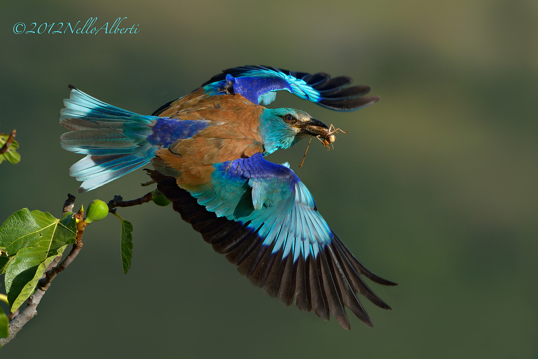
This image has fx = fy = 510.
Q: Estimate how far from the lens the green leaf near 126,243 is.
A. 29.7 centimeters
B. 47.5 centimeters
C. 18.5 centimeters
A: B. 47.5 centimeters
Q: Find the depth of the european roller.
A. 101.4 centimeters
B. 54.5 centimeters
A: B. 54.5 centimeters
Q: Work out which of the spot at pixel 273,115 and the spot at pixel 244,217 is closer to the camera.
A. the spot at pixel 244,217
B. the spot at pixel 273,115
A: A. the spot at pixel 244,217
Q: depth from camera for the spot at pixel 167,174
A. 504.4 centimeters
B. 53.7 centimeters
C. 239.1 centimeters
D. 113.3 centimeters
A: B. 53.7 centimeters
Q: How long would a straight line from the european roller near 237,177 to the green leaf near 126,243 be?
A. 13.6 centimeters
B. 19.5 centimeters
A: A. 13.6 centimeters
Q: Estimate, in the real 3D scene, the distance from the spot at pixel 236,187 to the spot at pixel 167,174.
A. 3.6 centimeters
B. 2.5 centimeters
C. 5.1 centimeters
D. 7.4 centimeters
A: D. 7.4 centimeters
Q: I need to know: is the spot at pixel 236,187 over 30 centimeters from the camera?
A. No
B. Yes
A: B. Yes
